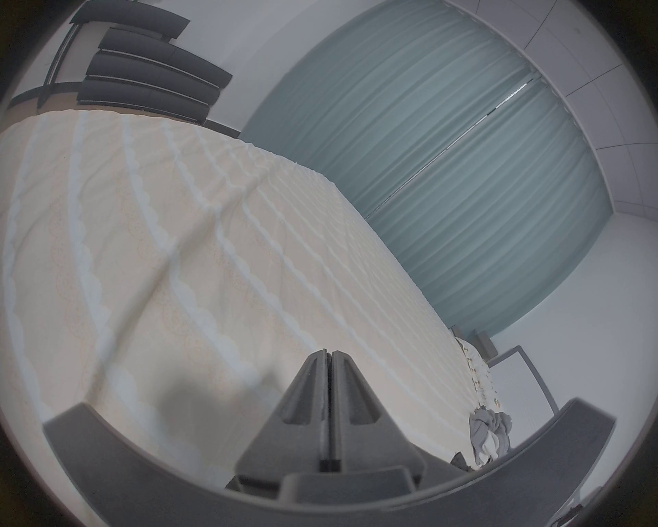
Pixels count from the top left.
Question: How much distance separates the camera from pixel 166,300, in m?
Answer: around 0.108 meters

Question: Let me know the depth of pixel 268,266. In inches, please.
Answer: around 8.8 inches

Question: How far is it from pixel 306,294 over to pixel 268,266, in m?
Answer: around 0.066 meters

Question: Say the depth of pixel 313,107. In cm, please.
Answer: around 127.1 centimeters

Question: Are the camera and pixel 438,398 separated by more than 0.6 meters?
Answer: no

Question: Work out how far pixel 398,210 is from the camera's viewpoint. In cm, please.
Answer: around 130.8 centimeters

